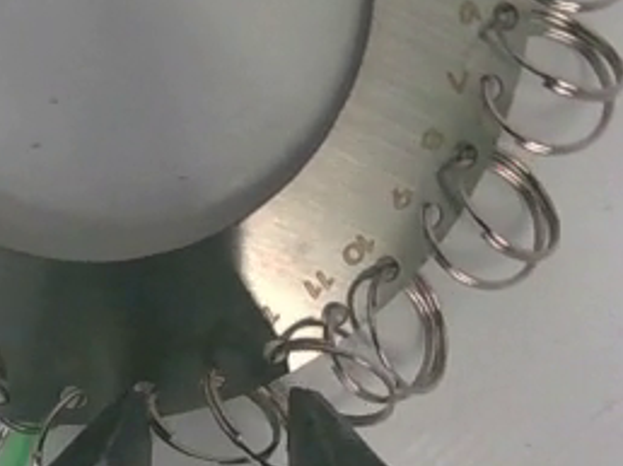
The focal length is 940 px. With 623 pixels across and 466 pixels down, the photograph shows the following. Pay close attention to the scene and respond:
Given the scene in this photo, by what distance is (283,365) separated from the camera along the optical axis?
15.8 cm

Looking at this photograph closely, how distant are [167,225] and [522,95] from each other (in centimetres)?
6.4

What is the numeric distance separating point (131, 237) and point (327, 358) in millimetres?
40

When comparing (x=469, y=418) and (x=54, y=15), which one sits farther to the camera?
(x=469, y=418)

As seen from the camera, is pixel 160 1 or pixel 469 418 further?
pixel 469 418

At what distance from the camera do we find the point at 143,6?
147 millimetres

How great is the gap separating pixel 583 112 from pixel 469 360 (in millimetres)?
48

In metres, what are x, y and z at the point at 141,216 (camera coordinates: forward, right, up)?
(0.153, -0.028, 0.003)

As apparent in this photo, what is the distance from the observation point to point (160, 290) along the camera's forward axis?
0.503ft

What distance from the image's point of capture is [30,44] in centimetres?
14.4

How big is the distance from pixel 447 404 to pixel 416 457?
0.012 m

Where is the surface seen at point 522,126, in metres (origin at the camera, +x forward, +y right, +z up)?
(0.168, 0.036, 0.018)

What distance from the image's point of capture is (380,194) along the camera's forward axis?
0.161m

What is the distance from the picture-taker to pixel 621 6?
0.168 m

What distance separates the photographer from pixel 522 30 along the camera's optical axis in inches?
6.40

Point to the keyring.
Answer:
[54,252]

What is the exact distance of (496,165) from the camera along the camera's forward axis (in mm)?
167
